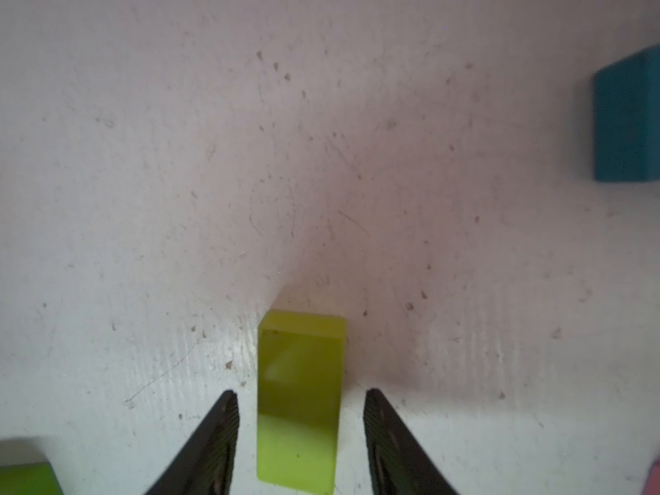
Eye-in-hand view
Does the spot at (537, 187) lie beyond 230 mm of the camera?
No

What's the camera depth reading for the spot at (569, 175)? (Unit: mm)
91 mm

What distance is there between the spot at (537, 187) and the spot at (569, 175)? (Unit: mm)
9 mm

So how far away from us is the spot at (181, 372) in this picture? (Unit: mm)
114 mm

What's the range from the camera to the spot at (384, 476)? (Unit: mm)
81 mm

